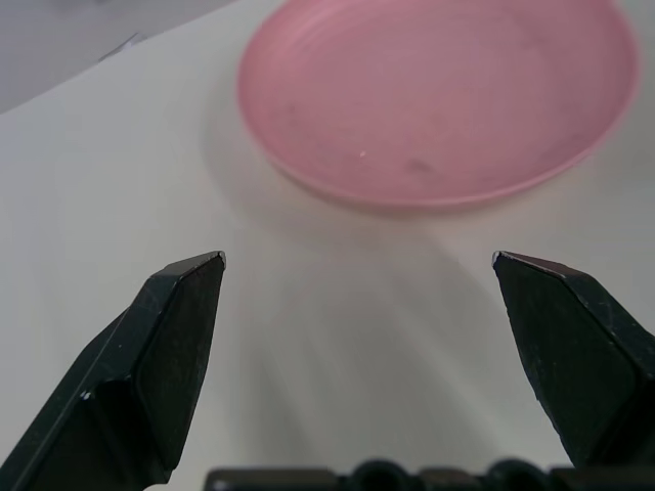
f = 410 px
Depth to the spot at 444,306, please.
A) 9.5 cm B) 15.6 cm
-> B
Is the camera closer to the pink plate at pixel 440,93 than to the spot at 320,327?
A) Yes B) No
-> B
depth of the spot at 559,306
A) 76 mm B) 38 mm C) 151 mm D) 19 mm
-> A
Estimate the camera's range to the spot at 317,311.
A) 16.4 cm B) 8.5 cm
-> A
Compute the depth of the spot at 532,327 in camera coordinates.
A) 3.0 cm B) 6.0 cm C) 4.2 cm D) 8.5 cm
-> D
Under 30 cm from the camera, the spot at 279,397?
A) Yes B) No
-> A
